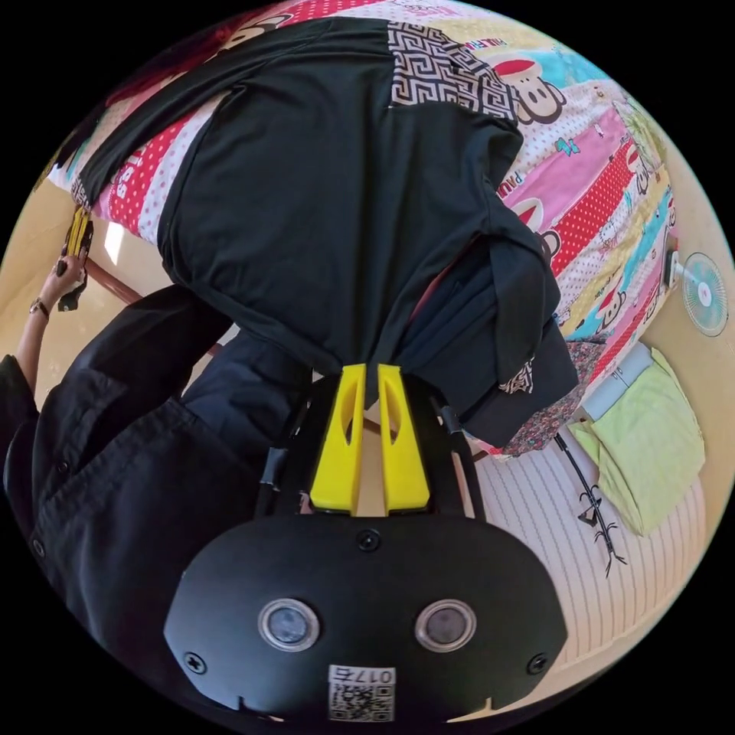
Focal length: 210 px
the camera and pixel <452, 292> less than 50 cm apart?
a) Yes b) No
a) Yes
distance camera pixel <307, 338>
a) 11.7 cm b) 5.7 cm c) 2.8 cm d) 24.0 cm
d) 24.0 cm
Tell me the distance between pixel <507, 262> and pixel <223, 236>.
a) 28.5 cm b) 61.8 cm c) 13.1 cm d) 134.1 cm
a) 28.5 cm
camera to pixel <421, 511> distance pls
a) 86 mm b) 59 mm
b) 59 mm
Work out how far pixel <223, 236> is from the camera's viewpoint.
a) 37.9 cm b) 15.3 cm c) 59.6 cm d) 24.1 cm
b) 15.3 cm
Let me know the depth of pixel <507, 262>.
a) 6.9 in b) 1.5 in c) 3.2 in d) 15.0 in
a) 6.9 in
